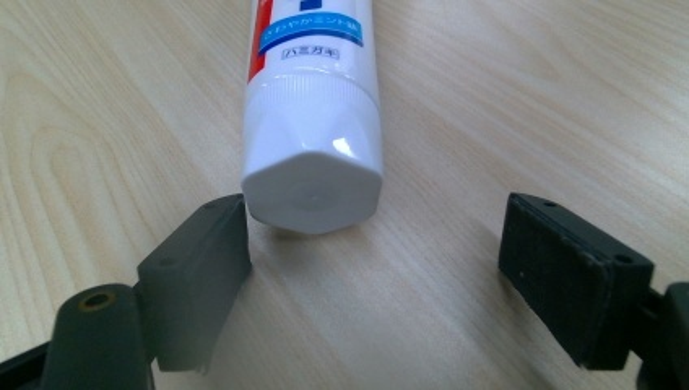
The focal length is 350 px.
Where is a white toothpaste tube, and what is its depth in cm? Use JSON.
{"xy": [312, 176], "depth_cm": 8.4}
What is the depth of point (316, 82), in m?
0.09
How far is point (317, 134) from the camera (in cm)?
8.1
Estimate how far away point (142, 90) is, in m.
0.14
